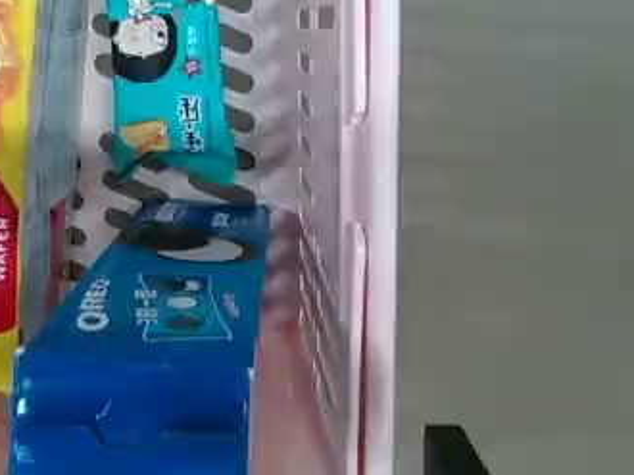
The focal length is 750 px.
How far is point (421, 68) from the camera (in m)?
0.340
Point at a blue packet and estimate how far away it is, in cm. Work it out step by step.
Pixel: (137, 377)
Edge pixels: (15, 359), (252, 379)
Size in the image = sqrt((252 - 15)^2 + (379 - 359)^2) = 238 px
Actual size ≈ 6.0 cm
Distance from the camera = focal length * actual size / size in the image = 750 * 6.0 / 238 = 18.9 cm
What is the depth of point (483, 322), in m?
0.363
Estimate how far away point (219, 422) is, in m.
0.185
